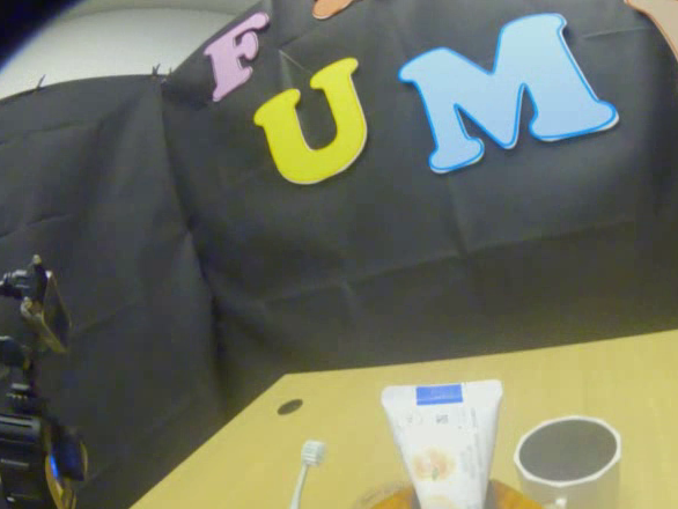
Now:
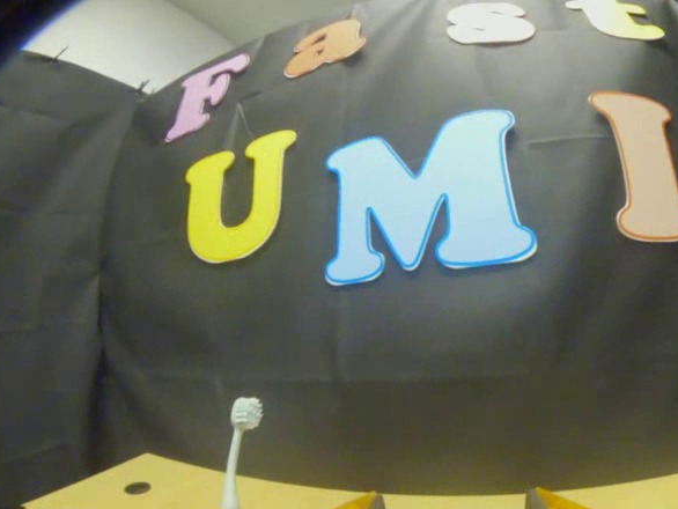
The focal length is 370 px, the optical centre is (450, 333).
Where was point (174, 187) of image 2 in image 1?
[245, 133]
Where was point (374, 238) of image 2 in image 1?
[468, 128]
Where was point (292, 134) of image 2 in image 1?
[353, 61]
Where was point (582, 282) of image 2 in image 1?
[663, 145]
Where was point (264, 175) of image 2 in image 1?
[338, 99]
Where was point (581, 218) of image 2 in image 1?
[649, 92]
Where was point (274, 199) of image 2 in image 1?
[357, 115]
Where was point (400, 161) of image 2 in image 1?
[472, 63]
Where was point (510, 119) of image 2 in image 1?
[561, 19]
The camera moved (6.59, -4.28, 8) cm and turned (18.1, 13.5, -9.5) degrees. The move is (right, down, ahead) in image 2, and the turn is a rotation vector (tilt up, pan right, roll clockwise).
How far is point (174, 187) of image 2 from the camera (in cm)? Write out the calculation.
In image 1: (245, 133)
Lens distortion: too large to triangulate
Estimated depth ~ 64.2 cm
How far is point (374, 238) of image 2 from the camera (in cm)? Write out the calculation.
In image 1: (468, 128)
Lens distortion: too large to triangulate
Estimated depth ~ 58.9 cm
